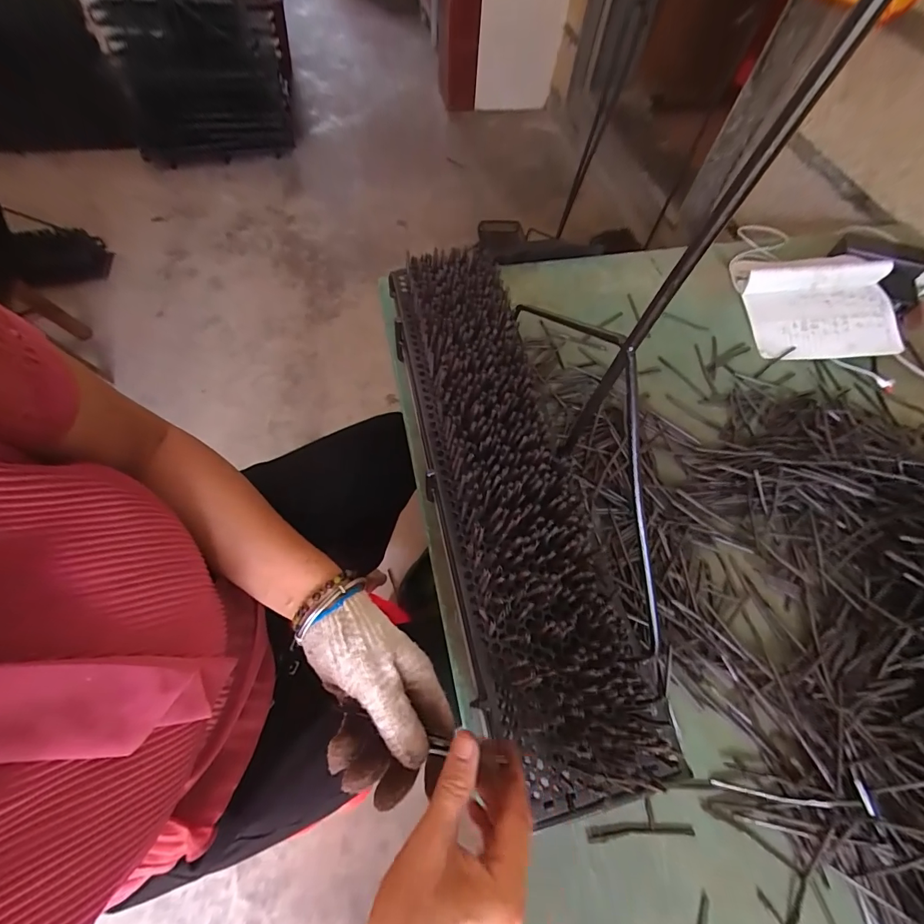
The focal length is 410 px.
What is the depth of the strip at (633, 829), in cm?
35.9
